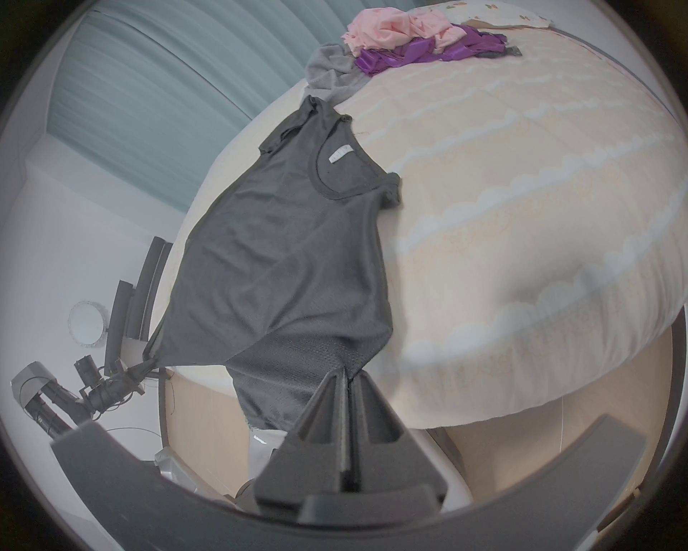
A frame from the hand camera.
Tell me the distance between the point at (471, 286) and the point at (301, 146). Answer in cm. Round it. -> approx. 30 cm
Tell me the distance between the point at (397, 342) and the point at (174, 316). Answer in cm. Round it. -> approx. 46 cm
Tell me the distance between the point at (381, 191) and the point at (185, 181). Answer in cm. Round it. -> approx. 250 cm
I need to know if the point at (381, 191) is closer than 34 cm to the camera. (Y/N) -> Y
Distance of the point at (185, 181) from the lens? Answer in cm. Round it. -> approx. 155 cm
